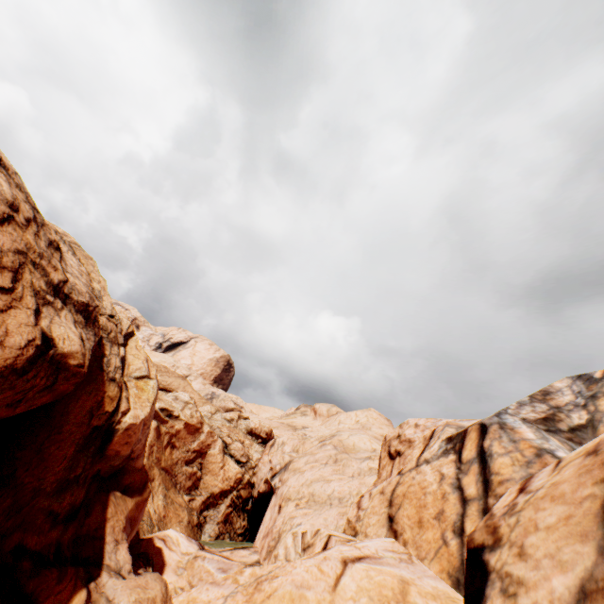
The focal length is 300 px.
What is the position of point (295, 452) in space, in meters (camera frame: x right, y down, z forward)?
(-0.53, 13.05, 26.19)

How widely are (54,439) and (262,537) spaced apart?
16556 millimetres

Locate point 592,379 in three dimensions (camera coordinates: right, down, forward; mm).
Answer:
(12282, 3295, 12781)

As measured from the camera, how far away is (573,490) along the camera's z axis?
4578 millimetres

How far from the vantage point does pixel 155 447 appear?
2225 cm

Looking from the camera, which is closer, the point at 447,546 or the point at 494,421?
the point at 447,546

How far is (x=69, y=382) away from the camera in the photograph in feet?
21.9

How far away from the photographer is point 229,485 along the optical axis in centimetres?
2675

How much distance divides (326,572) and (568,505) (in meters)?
9.71

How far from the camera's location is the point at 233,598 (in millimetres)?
11164

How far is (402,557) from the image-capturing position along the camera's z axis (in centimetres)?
1161

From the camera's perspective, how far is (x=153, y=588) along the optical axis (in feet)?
27.8

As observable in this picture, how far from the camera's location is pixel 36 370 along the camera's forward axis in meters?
5.73

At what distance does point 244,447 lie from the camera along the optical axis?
30781 mm

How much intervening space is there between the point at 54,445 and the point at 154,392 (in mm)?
5328

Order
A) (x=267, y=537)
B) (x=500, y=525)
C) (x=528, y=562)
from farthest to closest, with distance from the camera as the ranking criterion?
1. (x=267, y=537)
2. (x=500, y=525)
3. (x=528, y=562)

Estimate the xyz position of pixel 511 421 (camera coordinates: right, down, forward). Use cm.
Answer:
(840, 480, 1214)

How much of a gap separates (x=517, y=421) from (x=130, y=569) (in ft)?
47.3

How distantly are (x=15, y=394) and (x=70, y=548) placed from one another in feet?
18.4

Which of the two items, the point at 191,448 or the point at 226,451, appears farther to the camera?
the point at 226,451

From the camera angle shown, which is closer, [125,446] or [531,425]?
[125,446]

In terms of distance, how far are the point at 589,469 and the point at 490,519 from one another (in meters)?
2.47

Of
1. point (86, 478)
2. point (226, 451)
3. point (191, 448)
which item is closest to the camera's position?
point (86, 478)
